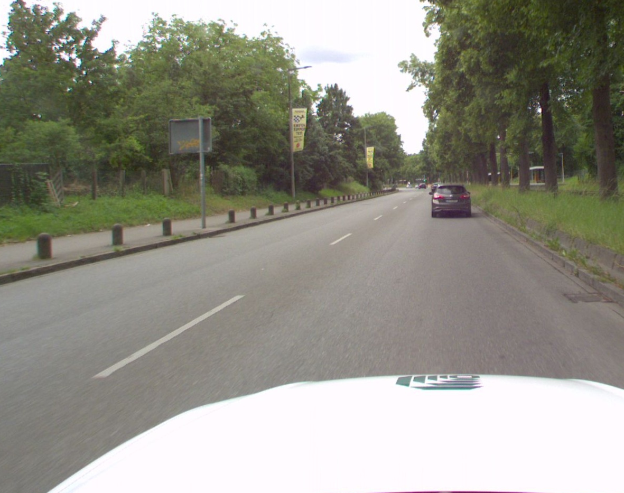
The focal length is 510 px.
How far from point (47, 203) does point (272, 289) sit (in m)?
14.4

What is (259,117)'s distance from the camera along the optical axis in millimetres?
39801

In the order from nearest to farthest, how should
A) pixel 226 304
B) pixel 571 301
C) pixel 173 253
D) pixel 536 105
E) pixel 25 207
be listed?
pixel 571 301 → pixel 226 304 → pixel 173 253 → pixel 25 207 → pixel 536 105

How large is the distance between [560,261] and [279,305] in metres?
5.22

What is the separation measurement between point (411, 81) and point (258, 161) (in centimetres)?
1610

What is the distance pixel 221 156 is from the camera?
3923 centimetres

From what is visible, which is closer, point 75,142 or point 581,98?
point 581,98

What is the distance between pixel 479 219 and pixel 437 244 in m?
8.51

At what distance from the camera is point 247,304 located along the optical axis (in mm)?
7019

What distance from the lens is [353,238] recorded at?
1451 centimetres

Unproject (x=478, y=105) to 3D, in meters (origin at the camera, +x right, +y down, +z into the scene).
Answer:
(8.81, -7.25, 25.27)

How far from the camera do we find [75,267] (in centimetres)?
1236

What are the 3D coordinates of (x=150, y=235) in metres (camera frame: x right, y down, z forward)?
(-4.74, -0.42, 17.58)

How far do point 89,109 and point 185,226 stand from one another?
35.3 ft

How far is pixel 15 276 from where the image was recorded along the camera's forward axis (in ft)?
36.3

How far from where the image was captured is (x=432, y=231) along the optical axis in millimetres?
15661

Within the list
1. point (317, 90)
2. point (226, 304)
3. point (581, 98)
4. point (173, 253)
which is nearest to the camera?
point (226, 304)

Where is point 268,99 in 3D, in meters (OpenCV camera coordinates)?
(-3.08, -11.31, 40.50)

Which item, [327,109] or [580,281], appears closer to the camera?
[580,281]

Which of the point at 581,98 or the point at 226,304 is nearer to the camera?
the point at 226,304

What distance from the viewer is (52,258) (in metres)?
12.8

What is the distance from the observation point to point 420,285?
7523 mm

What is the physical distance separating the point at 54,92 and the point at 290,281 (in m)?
21.9
